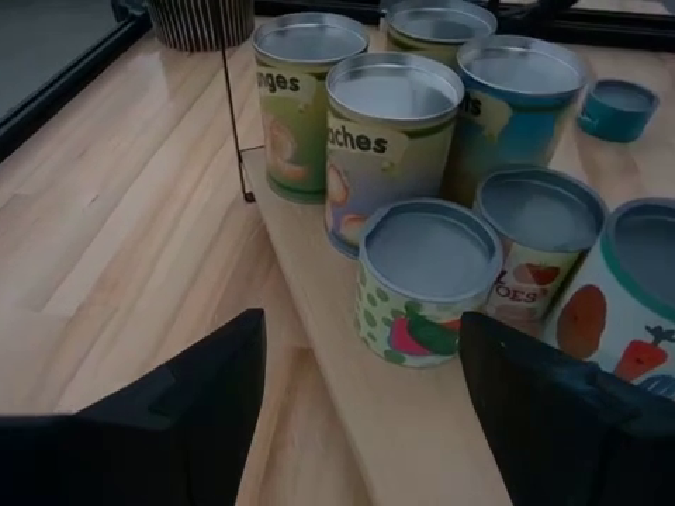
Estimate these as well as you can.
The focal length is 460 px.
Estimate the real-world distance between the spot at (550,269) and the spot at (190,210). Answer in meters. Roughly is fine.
0.27 meters
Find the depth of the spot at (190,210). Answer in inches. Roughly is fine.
15 inches
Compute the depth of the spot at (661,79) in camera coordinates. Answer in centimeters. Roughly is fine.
55 centimeters
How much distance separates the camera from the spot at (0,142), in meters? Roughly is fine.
0.40 meters
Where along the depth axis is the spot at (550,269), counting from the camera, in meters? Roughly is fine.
0.21 meters
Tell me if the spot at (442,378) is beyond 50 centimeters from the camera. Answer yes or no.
no
